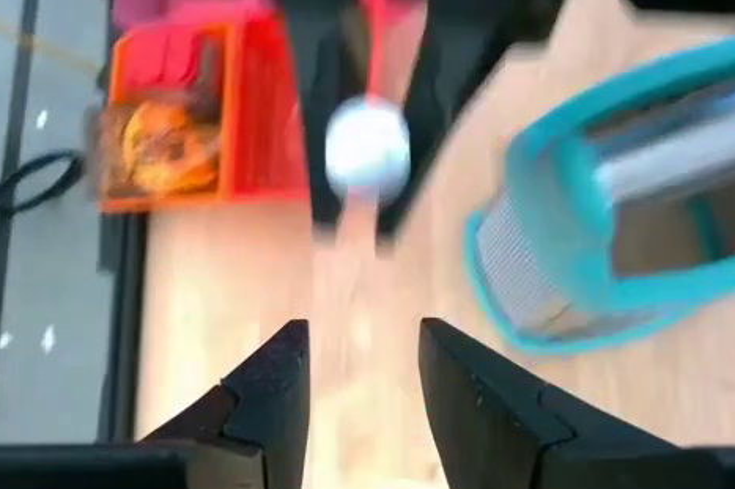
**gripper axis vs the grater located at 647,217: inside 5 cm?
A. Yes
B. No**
B

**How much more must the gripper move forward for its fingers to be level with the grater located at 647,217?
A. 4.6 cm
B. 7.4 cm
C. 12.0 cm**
A

